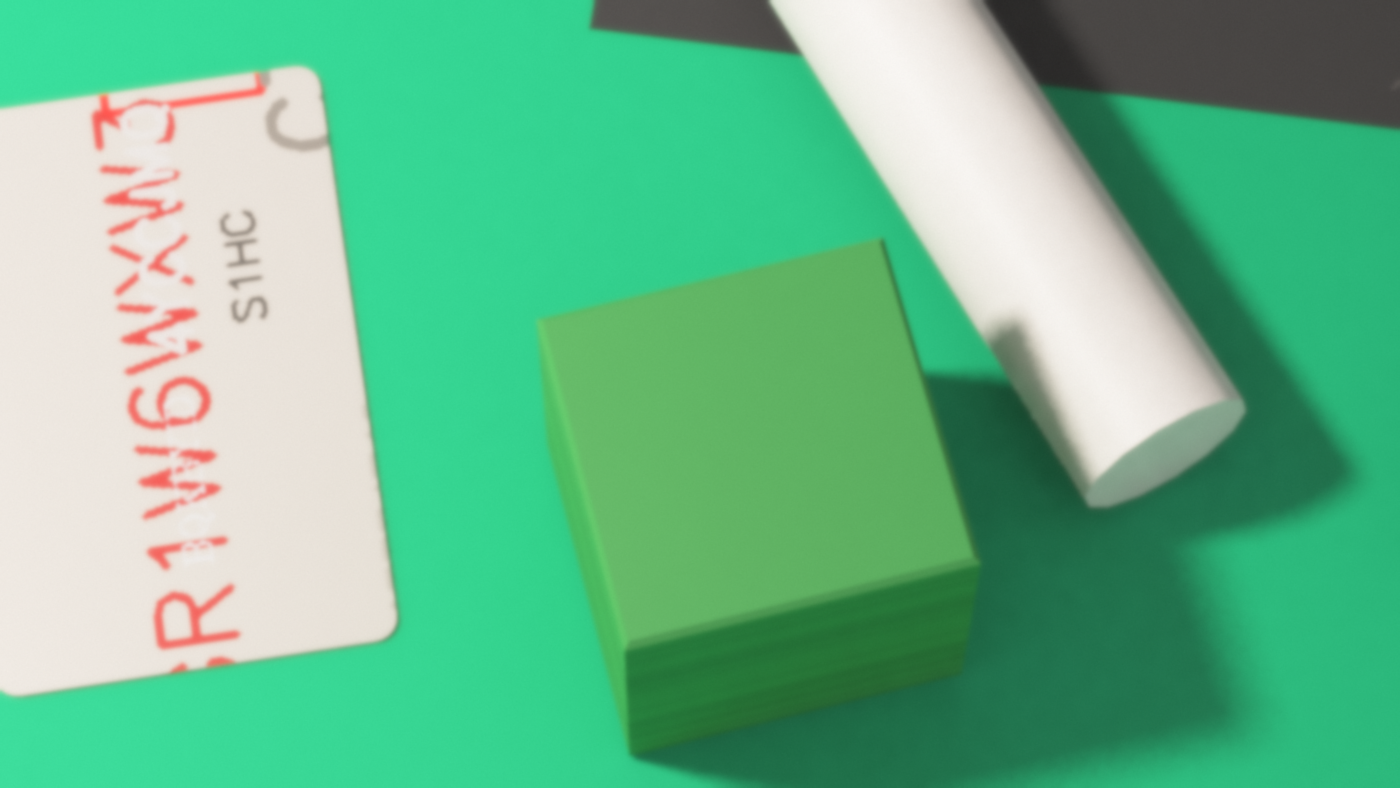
pixel (981, 669) range from camera: 0.602m.
estimated 3D distance, pixel (1098, 420) to the block located at (758, 495): 0.054m.
d(pixel (949, 555), pixel (981, 669)): 0.046m.
pixel (961, 377) range from camera: 0.617m.
lens-to-block located at (758, 495) distance: 0.562m.
